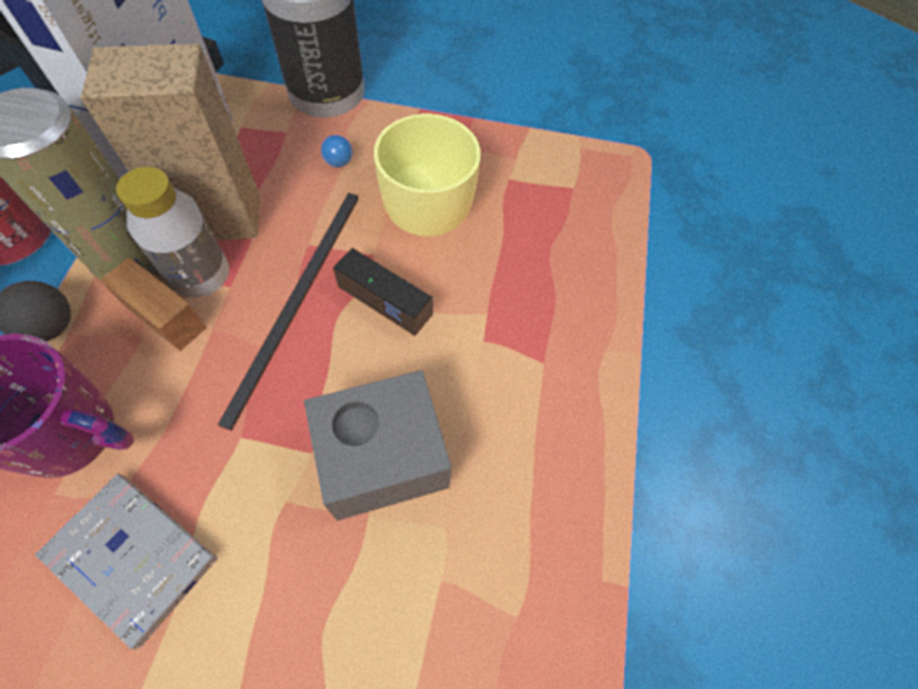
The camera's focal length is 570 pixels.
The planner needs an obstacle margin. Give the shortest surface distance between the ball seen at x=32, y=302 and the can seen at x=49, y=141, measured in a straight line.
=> 2.4 centimetres.
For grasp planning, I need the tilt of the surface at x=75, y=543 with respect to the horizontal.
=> 0°.
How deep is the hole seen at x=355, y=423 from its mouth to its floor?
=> 1.0 centimetres.
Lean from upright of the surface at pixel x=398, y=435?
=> 90°.
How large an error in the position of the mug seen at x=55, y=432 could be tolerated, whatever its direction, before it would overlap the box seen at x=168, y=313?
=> 4.9 centimetres.
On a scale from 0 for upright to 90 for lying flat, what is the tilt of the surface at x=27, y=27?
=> 0°.
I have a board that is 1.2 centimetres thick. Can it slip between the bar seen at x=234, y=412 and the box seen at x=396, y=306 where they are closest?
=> Yes.
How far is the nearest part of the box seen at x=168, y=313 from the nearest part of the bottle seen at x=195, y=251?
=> 0.6 centimetres.
